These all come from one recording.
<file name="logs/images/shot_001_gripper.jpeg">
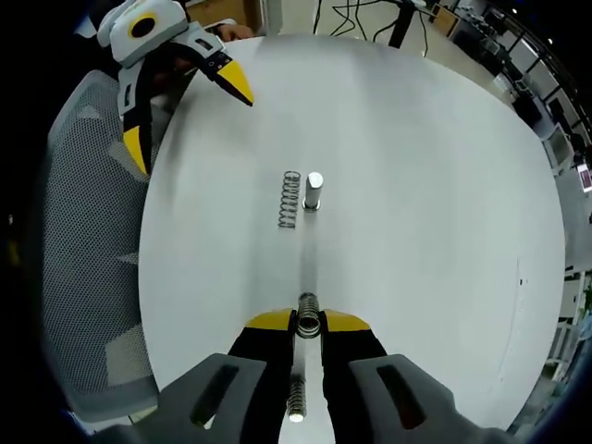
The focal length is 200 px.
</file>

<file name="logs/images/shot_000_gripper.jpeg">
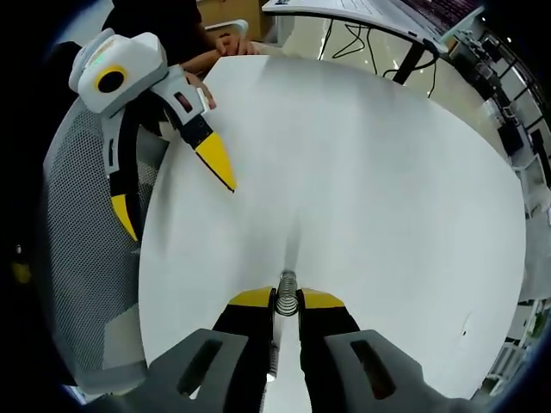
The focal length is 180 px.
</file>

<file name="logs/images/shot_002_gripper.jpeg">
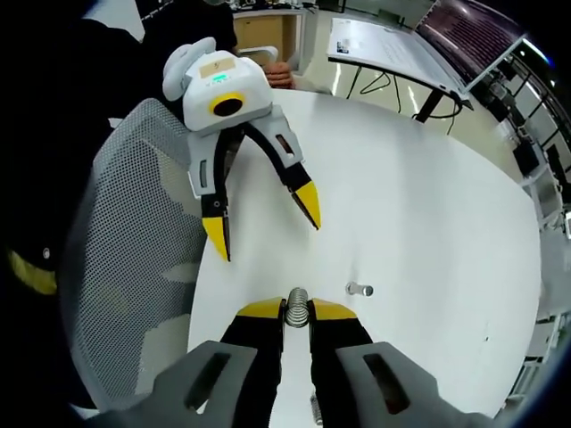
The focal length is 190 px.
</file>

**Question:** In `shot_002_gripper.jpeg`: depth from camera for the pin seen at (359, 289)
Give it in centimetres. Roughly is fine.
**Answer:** It's roughly 18cm from the lens.

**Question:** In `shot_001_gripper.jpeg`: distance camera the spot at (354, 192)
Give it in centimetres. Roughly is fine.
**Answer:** Roughly 19cm.

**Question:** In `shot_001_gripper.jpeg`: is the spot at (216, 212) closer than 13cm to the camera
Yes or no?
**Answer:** No

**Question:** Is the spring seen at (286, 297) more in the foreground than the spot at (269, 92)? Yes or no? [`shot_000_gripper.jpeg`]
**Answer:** Yes

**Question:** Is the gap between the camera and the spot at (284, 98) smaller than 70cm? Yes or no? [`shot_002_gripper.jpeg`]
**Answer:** Yes

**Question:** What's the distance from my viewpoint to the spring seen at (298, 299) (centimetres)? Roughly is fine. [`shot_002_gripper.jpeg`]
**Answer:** 12cm.

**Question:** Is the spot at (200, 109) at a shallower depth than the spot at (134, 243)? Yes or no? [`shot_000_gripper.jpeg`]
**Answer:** Yes

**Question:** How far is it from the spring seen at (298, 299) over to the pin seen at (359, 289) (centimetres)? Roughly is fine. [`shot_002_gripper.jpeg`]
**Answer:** They're about 10cm apart.

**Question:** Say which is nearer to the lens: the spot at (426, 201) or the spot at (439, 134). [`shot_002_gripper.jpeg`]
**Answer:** The spot at (426, 201) is nearer the lens.

